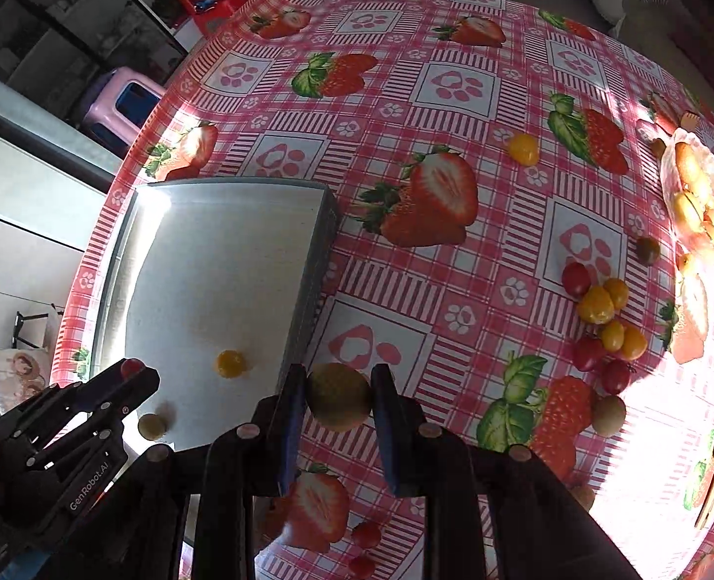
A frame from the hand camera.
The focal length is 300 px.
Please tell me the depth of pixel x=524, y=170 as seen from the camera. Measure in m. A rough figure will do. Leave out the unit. 0.19
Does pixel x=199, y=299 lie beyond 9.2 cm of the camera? yes
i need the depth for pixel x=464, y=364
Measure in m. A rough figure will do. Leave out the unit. 0.18
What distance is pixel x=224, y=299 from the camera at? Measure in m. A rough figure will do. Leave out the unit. 0.22
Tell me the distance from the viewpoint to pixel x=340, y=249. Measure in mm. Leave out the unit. 209
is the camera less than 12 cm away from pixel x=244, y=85 no
